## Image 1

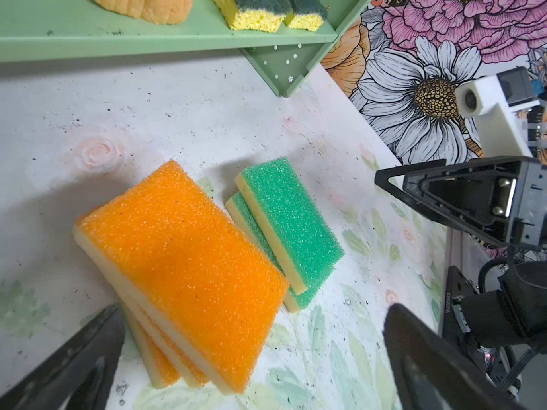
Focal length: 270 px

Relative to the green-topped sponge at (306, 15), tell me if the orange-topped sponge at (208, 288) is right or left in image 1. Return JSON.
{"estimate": "left"}
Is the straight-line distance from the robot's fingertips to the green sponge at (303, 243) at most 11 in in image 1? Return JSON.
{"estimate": true}
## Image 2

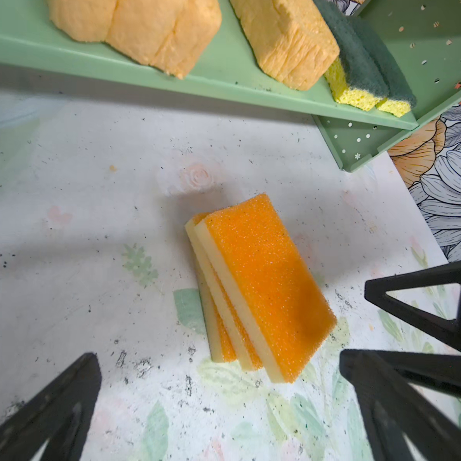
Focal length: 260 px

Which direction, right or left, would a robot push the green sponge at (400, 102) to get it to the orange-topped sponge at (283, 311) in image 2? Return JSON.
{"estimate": "left"}
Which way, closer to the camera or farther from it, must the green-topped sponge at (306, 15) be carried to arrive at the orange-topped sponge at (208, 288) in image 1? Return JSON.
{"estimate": "closer"}
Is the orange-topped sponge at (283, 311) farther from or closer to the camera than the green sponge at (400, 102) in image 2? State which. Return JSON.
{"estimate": "closer"}
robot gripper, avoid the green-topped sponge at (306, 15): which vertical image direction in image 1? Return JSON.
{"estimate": "down"}
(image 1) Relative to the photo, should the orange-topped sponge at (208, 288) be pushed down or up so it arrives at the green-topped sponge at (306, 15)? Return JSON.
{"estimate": "up"}
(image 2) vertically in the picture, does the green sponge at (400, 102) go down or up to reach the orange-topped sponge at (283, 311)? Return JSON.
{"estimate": "down"}
